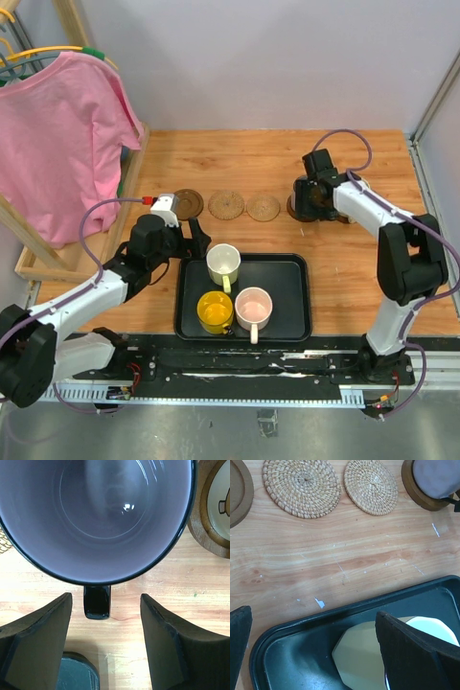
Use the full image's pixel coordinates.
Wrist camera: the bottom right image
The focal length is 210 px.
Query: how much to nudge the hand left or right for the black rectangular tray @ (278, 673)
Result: 0.037m to the left
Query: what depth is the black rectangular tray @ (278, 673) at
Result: 0.227m
